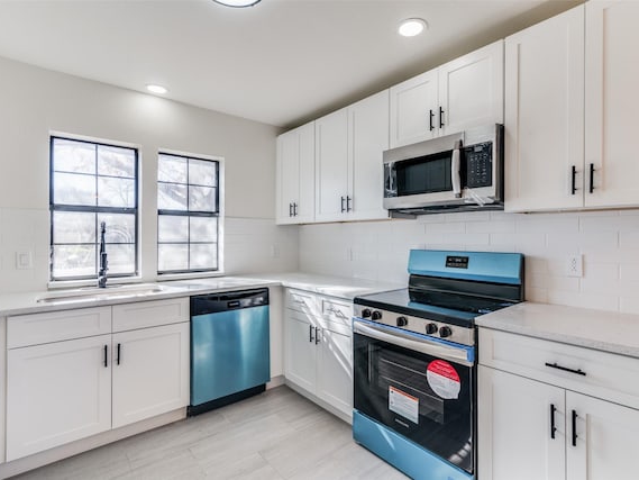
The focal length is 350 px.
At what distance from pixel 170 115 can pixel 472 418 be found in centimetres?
316

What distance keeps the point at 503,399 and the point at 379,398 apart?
0.75m

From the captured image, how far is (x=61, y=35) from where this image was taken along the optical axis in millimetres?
2118

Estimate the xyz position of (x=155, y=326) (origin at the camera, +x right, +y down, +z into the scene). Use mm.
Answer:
(-1131, 599, 2452)

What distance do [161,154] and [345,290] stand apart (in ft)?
6.72

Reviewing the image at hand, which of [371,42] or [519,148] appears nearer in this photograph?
[519,148]

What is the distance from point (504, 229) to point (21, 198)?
3235 millimetres

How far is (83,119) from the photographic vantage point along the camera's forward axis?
2.69 m

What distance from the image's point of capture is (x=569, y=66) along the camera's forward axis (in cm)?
158

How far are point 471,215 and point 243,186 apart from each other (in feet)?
7.18

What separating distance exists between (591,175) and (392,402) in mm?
1547

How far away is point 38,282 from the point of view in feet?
8.28

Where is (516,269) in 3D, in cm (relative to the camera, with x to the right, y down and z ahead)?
(115, 17, 198)

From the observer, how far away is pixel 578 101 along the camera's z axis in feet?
5.11

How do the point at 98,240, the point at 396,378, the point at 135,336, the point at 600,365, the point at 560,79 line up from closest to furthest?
the point at 600,365 < the point at 560,79 < the point at 396,378 < the point at 135,336 < the point at 98,240

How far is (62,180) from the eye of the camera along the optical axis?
2688 mm

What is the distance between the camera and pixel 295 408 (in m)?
2.76

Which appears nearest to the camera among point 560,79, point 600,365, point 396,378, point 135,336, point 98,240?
point 600,365

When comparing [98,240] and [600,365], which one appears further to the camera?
[98,240]

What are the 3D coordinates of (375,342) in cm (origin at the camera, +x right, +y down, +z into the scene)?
(34, 62, 210)

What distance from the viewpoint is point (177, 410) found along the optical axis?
8.58ft

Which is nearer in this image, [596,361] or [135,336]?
[596,361]

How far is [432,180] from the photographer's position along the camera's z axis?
2086 millimetres
